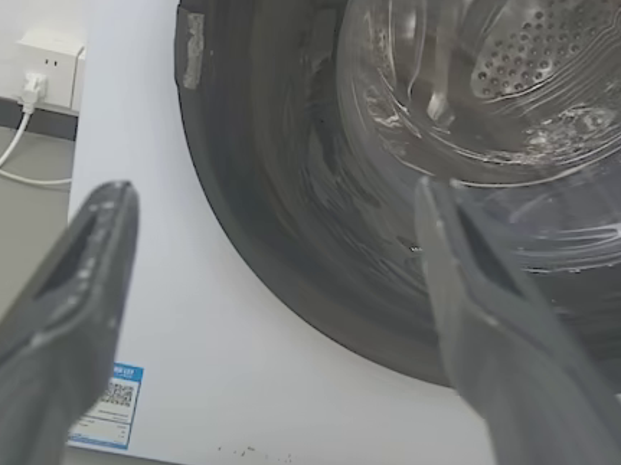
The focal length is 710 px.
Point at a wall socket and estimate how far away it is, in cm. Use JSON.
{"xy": [45, 49], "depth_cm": 111.9}
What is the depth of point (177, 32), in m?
0.415
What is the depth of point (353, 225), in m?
0.492
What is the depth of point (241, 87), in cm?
43.3
